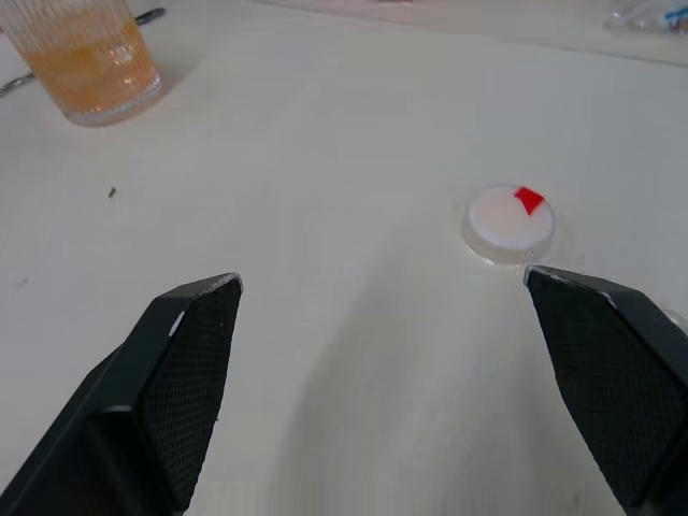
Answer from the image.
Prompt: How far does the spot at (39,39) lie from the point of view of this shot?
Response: About 22.8 centimeters.

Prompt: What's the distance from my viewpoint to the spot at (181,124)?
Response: About 26.9 centimeters.

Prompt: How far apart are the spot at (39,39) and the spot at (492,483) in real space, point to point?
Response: About 30.0 centimeters.

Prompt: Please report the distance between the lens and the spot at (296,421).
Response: About 14.6 centimeters.

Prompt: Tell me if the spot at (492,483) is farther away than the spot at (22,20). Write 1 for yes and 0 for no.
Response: 0

